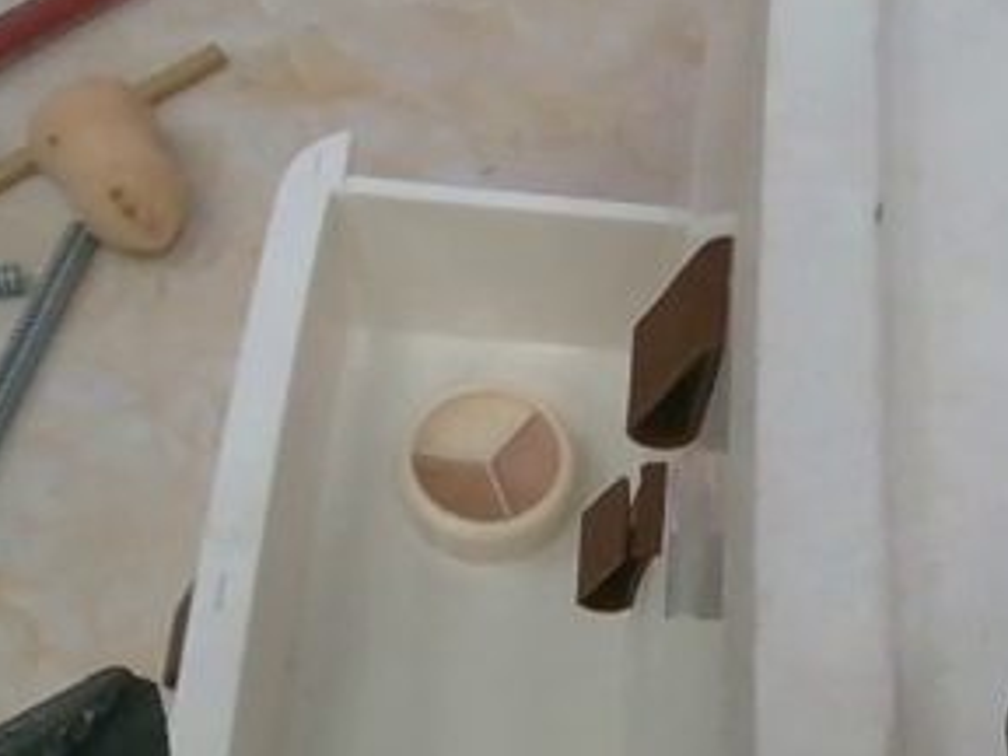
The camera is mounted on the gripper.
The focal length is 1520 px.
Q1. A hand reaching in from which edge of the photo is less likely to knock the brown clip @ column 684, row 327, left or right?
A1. left

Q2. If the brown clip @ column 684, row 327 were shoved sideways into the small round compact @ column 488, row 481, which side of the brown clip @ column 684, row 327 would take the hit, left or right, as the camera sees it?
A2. left

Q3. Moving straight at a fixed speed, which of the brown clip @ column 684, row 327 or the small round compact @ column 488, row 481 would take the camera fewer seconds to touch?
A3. the brown clip

